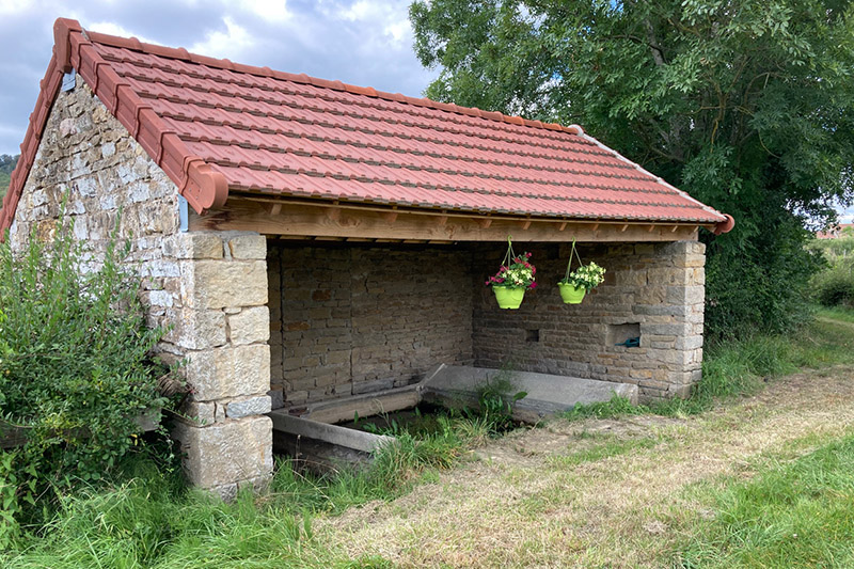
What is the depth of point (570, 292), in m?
6.22
